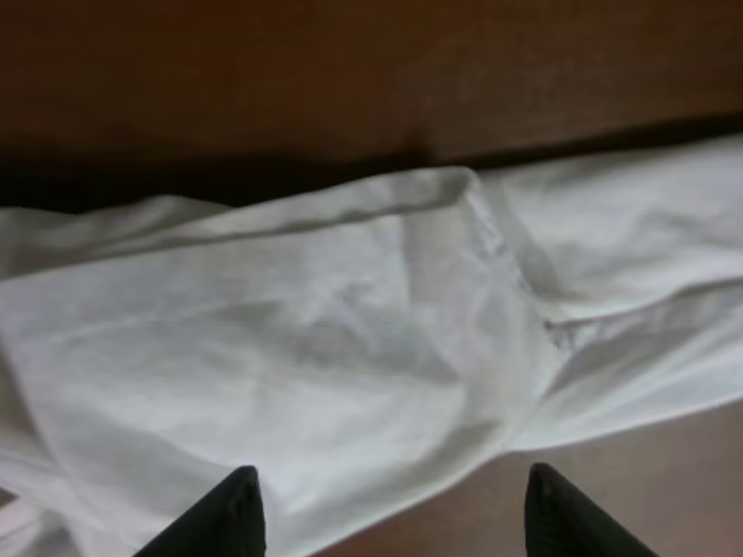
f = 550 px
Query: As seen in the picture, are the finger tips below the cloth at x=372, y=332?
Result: Yes.
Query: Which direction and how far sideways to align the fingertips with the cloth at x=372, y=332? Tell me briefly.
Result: Should be 9 mm left.
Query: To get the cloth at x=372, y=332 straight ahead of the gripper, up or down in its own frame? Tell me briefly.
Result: Shift down.
